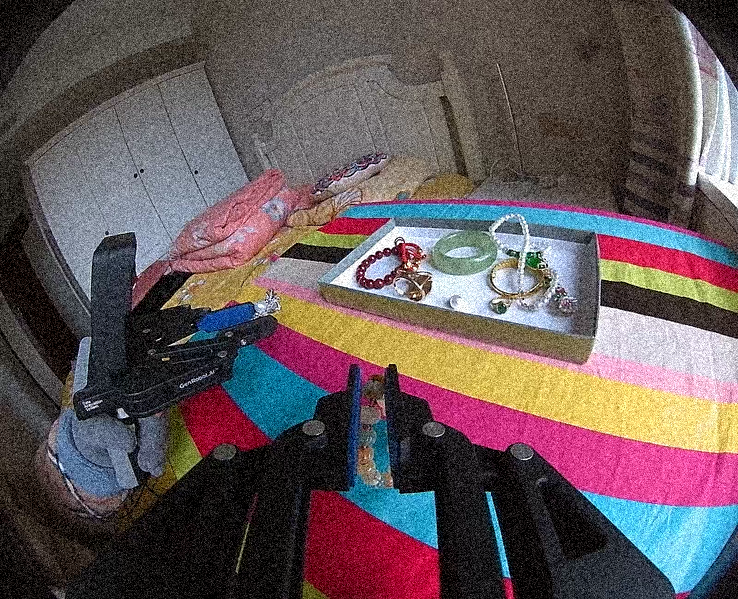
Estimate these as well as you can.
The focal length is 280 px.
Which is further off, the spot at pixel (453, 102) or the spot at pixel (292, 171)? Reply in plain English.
It's the spot at pixel (292, 171).

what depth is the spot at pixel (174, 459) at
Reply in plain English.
Its depth is about 22 cm.

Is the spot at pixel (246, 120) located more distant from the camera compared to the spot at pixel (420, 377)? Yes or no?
Yes.

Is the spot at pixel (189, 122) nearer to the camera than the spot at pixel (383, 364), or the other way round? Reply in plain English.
The nearer one is the spot at pixel (383, 364).

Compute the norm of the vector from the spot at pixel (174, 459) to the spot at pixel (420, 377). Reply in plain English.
I'd say 27 cm.

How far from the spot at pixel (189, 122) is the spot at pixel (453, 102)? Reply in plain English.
Somewhere around 205 cm.

